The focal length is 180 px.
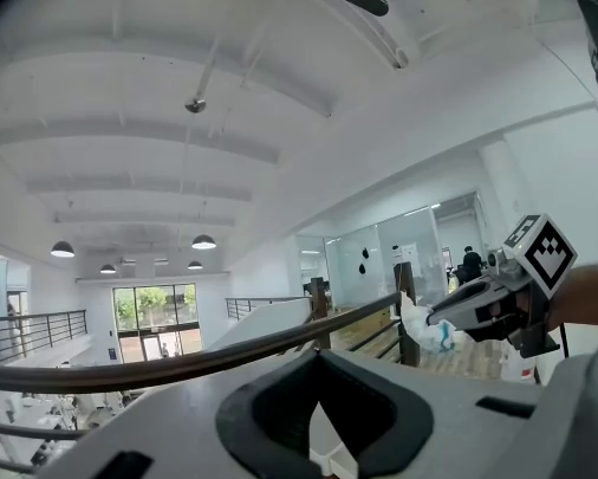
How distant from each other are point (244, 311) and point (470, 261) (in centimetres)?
710.1

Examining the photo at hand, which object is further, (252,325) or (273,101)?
(273,101)

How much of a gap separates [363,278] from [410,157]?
3.259 m

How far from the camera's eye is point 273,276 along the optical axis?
4.115 metres

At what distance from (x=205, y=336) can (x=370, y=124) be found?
744.7cm

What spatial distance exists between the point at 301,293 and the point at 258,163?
118.41 inches

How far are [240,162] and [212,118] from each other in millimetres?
1176

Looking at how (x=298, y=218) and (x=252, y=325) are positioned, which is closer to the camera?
(x=252, y=325)

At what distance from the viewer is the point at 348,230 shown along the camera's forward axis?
471.3cm

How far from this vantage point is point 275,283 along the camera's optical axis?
4.031 m

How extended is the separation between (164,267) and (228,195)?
3.448 m

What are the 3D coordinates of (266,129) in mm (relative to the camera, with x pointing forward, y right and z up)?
(2992, -593, 1969)

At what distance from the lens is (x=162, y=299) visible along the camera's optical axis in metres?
5.264

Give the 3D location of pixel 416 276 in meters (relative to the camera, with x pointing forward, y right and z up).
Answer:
(3.186, 2.427, -0.711)

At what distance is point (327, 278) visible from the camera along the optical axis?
4.592 m

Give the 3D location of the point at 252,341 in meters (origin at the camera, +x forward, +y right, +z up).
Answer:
(0.613, -0.187, -0.387)

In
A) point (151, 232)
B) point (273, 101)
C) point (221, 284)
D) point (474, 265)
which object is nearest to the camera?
point (273, 101)

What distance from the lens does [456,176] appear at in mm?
2044

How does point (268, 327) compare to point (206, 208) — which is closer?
point (268, 327)

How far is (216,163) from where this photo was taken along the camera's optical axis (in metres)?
3.588

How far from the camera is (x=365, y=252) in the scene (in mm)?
4247

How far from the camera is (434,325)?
18.9cm

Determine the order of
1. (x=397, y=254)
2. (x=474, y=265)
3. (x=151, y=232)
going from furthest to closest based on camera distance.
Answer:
(x=151, y=232)
(x=474, y=265)
(x=397, y=254)
